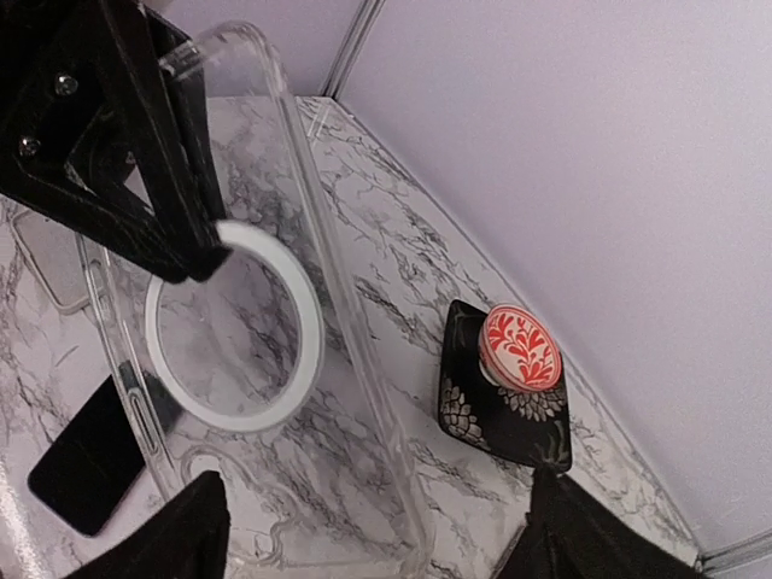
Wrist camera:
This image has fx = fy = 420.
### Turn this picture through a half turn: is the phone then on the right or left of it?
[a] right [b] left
a

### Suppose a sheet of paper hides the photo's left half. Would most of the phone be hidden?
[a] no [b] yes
b

